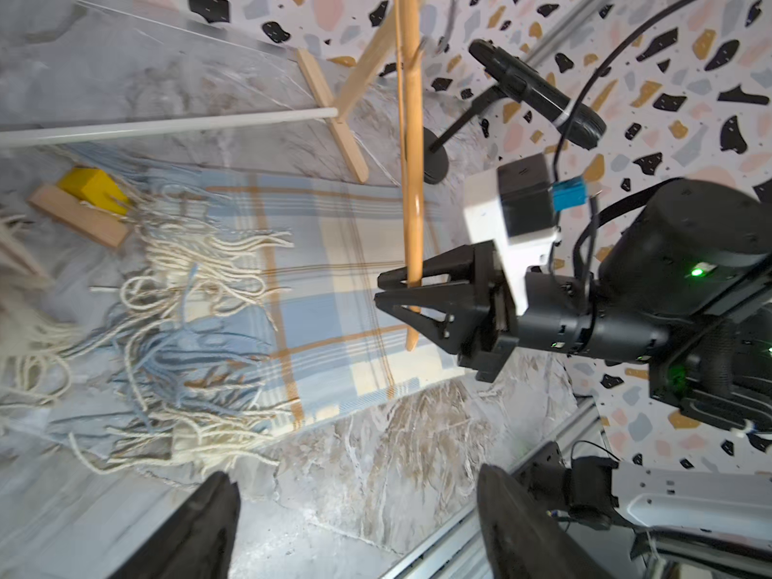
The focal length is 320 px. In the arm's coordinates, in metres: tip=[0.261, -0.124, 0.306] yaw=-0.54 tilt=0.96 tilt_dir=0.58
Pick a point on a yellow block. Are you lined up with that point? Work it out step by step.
Yellow block: pixel (91, 188)
Spot straight below the gripper: (209, 447)
Gap right in the picture ≈ -0.138 m
Gap up in the picture ≈ 0.216 m
Picture right, in the arm's axes = (cos(yaw), sin(yaw)) = (cos(-0.54), sin(-0.54)) = (0.858, -0.514)
Picture up, in the arm's axes = (-sin(yaw), cos(yaw)) = (0.514, 0.858)
Move = gap right × picture right + gap up × picture up = -0.138 × (0.858, -0.514) + 0.216 × (0.514, 0.858) = (-0.007, 0.256) m
Goal = tip + move = (0.261, -0.124) + (-0.007, 0.256) = (0.254, 0.132) m
Length of the move = √((-0.007)² + 0.256²) = 0.256 m
Lined up (within 0.02 m)? 0.256 ≥ 0.02, so no
